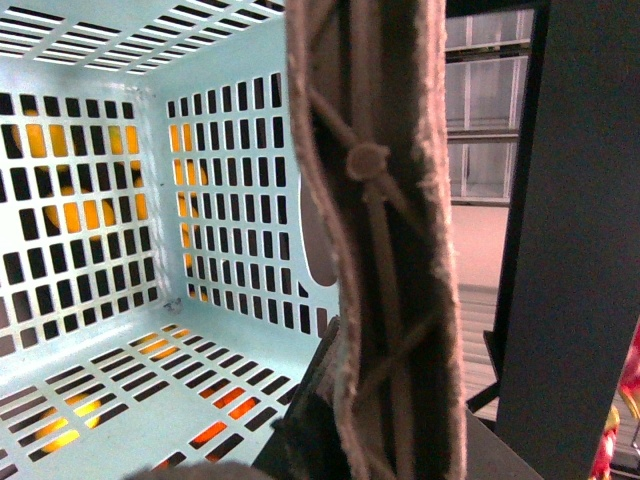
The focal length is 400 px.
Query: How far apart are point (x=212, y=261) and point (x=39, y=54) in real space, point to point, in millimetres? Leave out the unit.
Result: 184
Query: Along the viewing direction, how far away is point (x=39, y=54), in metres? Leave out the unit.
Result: 0.251
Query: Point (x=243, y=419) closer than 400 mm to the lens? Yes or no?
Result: yes
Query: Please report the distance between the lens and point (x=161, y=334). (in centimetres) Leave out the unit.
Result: 34.5
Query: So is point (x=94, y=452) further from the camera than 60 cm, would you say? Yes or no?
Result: no
